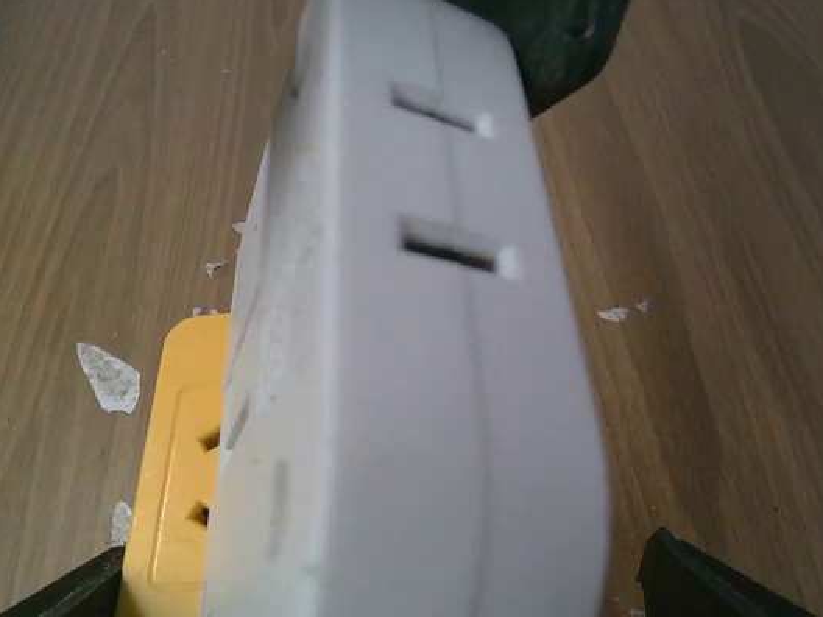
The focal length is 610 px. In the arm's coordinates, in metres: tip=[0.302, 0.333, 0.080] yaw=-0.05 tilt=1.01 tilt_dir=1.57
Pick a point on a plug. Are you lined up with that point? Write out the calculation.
Plug: pixel (410, 415)
Going straight down, the gripper lands at: (399, 579)
Error right in the picture: about 0.006 m
Error up in the picture: about -0.002 m
Picture right, in the arm's axes = (cos(yaw), sin(yaw)) = (cos(-0.05), sin(-0.05)) = (0.999, -0.050)
Picture up, in the arm's axes = (-sin(yaw), cos(yaw)) = (0.050, 0.999)
Move = error right * picture right + error up * picture up = 0.006 * (0.999, -0.050) + (-0.002) * (0.050, 0.999) = (0.006, -0.002) m
New position = tip + move = (0.302, 0.333) + (0.006, -0.002) = (0.308, 0.331) m
Distance to move = sqrt(0.006^2 + (-0.002)^2) = 0.006 m
Lined up (within 0.02 m)? 0.006 < 0.02, so yes
